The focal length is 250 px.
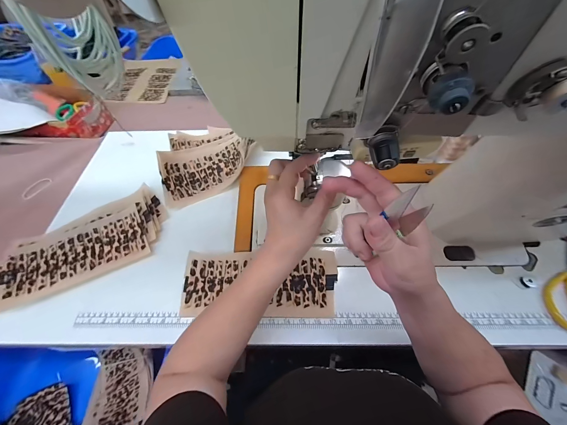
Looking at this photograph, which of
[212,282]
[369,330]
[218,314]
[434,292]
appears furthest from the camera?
[212,282]

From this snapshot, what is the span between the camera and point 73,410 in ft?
1.88

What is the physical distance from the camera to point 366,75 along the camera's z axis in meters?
0.16

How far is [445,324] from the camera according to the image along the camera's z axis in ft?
0.84

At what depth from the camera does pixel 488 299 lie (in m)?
0.42

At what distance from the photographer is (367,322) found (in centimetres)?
40.3

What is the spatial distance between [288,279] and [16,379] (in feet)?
2.36

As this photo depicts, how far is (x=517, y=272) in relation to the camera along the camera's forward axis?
438 millimetres

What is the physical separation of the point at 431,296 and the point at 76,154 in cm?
85.1

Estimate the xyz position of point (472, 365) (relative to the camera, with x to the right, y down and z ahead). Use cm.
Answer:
(21.1, 17.2, 27.5)

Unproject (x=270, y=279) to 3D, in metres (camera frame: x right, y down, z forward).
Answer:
(-0.014, 0.075, 0.275)

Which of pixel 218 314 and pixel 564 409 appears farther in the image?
pixel 564 409

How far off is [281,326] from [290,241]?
8.13 inches

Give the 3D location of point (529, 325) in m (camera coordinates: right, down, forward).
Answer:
(0.388, 0.179, 0.389)

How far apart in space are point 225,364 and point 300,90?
29.0cm

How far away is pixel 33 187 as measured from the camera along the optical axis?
0.59m

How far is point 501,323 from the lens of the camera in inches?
15.48

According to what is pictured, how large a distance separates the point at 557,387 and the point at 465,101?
1069mm

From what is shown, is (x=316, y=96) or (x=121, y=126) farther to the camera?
(x=121, y=126)

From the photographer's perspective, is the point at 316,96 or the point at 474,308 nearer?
the point at 316,96

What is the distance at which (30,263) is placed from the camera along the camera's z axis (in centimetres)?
44.3

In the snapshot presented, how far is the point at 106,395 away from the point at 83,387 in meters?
0.10

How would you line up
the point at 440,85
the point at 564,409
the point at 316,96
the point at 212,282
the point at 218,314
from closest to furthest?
the point at 440,85, the point at 316,96, the point at 218,314, the point at 212,282, the point at 564,409
